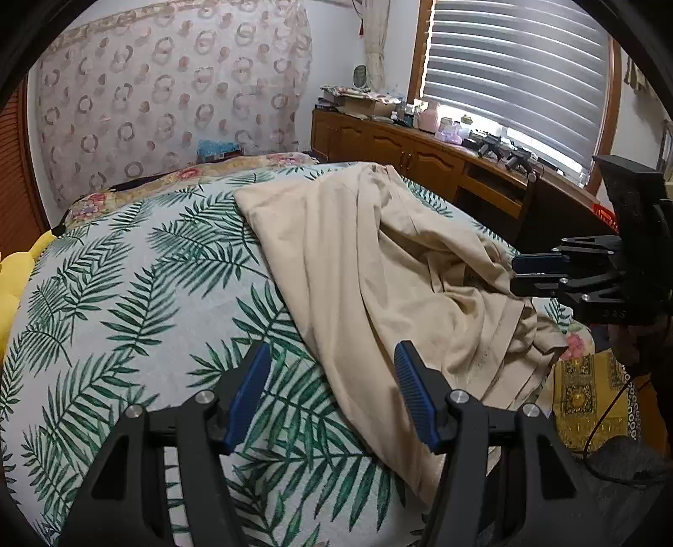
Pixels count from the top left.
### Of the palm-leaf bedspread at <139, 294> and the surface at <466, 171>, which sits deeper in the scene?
surface at <466, 171>

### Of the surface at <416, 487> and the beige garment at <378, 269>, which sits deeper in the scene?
beige garment at <378, 269>

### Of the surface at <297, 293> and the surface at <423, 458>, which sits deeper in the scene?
surface at <297, 293>

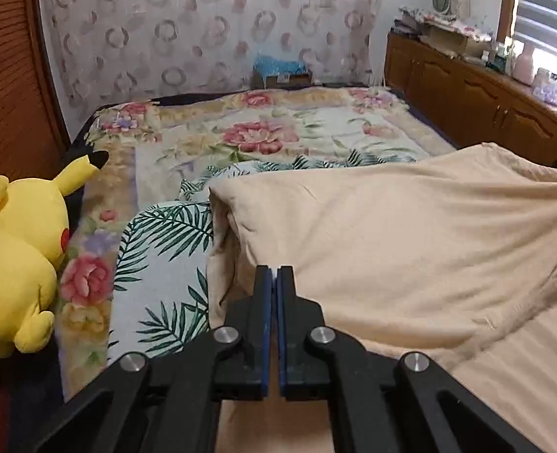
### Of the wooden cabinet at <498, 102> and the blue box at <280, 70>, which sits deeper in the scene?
blue box

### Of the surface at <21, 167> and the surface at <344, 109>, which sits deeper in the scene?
surface at <344, 109>

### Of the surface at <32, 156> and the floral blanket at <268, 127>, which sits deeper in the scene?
floral blanket at <268, 127>

